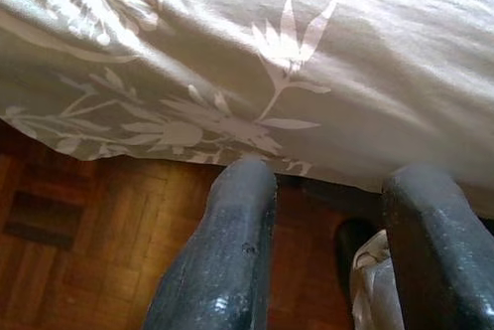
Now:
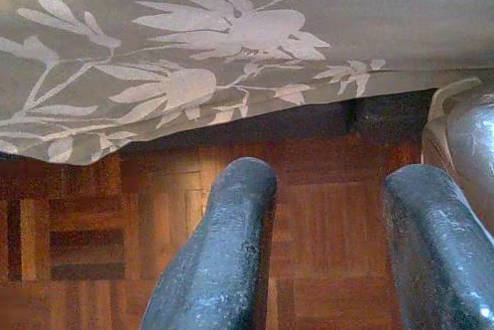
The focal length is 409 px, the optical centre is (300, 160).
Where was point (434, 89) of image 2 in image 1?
[353, 187]
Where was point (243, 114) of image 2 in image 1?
[214, 161]
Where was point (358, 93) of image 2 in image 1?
[302, 173]
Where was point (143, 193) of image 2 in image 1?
[112, 182]
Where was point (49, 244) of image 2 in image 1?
[11, 200]
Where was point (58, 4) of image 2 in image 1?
[116, 79]
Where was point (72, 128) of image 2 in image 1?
[85, 135]
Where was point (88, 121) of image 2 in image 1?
[99, 134]
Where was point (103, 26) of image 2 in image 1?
[139, 96]
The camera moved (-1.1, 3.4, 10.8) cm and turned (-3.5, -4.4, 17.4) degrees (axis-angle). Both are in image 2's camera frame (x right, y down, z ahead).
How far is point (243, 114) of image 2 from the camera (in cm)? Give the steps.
Same point in image 1: (214, 161)
Lens distortion: small
Corrected for the turn = (214, 161) rotated by (3.5, 4.4, -17.4) degrees = (246, 157)
Parallax in y = 157 − 114 = 43 px
Pixels from centre = 157 − 160 = -3 px
Depth = (focal length × move down − pixels from centre × move ahead) / parallax = (409 × 3.4 − (-3) × 10.8) / 43 = (1390.6 − (-32.4)) / 43 = 1423 / 43 = 33.1 cm
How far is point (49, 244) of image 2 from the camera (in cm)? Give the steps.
Same point in image 1: (11, 200)
Lens distortion: small
Corrected for the turn = (11, 200) rotated by (3.5, 4.4, -17.4) degrees = (78, 249)
Parallax in x = 78 − 49 = 29 px
Pixels from centre = 78 − 300 = -222 px
Depth = (focal length × move right − pixels from centre × move ahead) / parallax = (409 × (-1.1) − (-222) × 10.8) / 29 = (-449.9 − (-2397.6)) / 29 = 1947.7 / 29 = 67.2 cm
